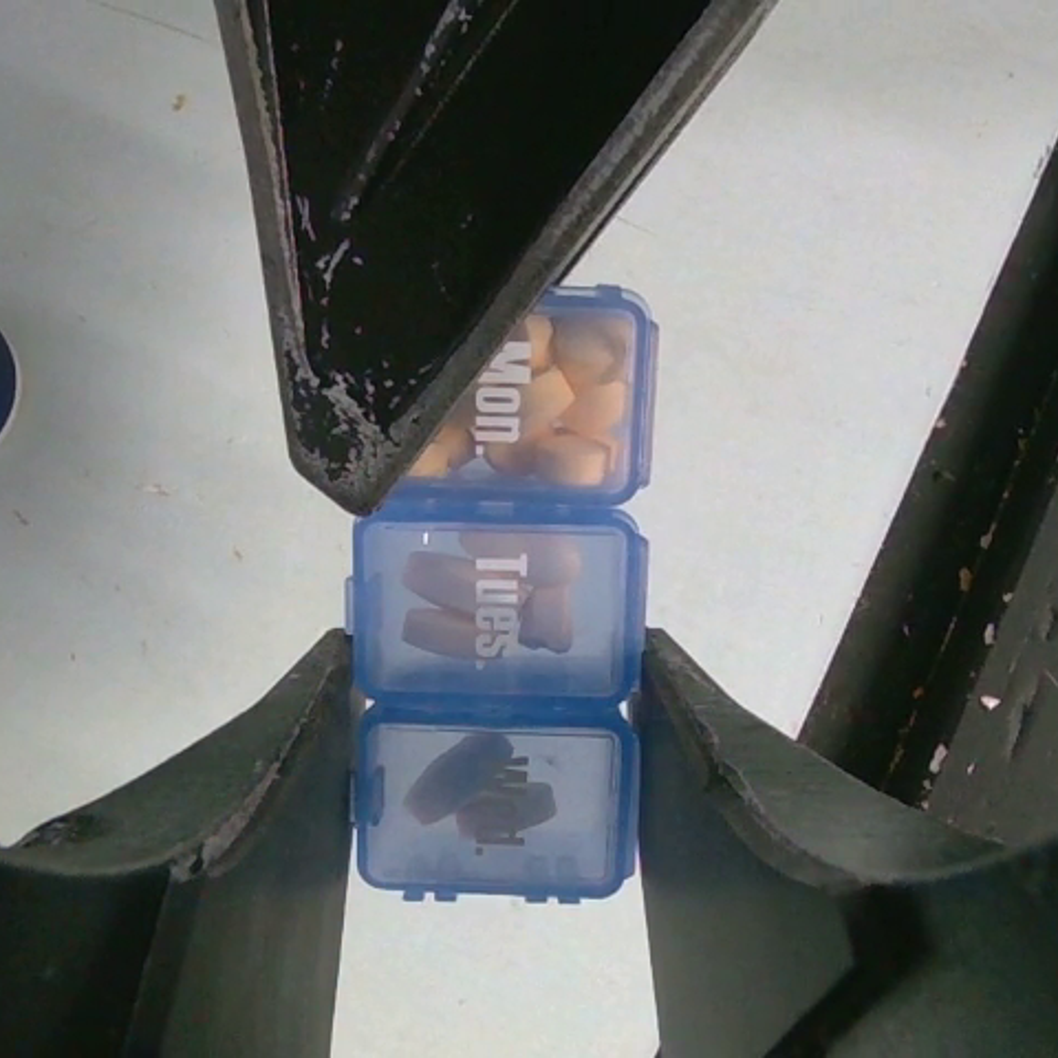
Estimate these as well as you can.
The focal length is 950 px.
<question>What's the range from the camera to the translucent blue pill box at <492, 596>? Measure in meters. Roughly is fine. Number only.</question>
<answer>0.13</answer>
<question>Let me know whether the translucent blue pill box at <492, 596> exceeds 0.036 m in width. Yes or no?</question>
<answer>no</answer>
